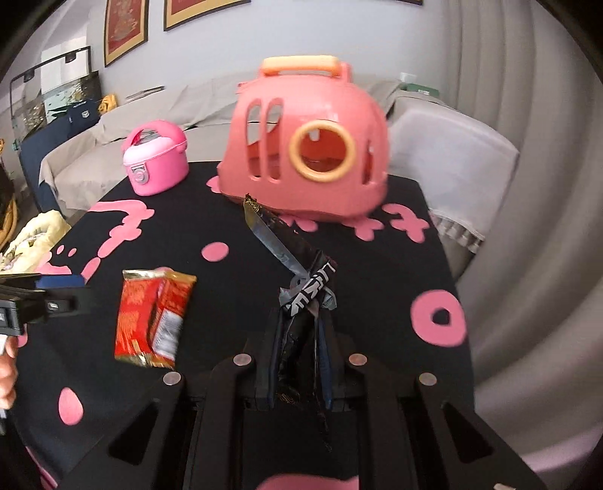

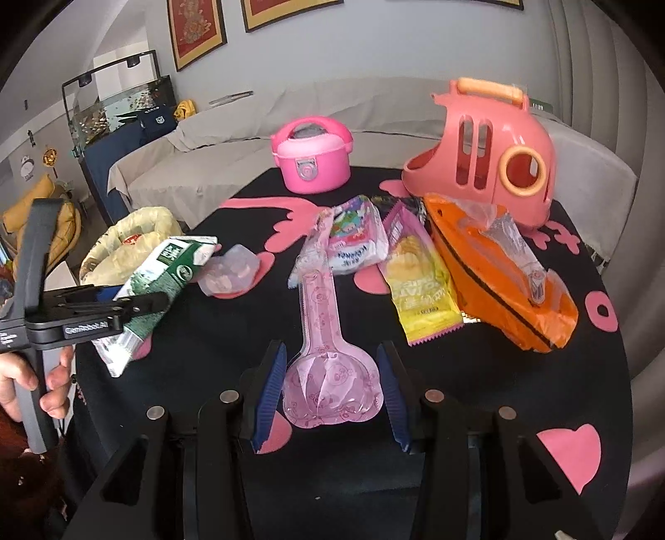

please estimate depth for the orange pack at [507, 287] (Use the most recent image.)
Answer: I'd estimate 13.3 centimetres.
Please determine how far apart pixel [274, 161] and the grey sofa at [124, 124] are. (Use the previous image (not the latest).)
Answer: ~178.7 centimetres
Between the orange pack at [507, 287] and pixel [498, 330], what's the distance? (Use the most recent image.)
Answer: Approximately 6.0 centimetres.
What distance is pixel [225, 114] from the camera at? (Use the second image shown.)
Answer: 127.5 centimetres, roughly.
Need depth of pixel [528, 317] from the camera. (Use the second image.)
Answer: About 12.0 centimetres.
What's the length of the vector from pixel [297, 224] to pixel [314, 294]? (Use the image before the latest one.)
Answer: It comes to 14.3 centimetres.
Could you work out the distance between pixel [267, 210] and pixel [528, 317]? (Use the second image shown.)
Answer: About 34.6 centimetres.
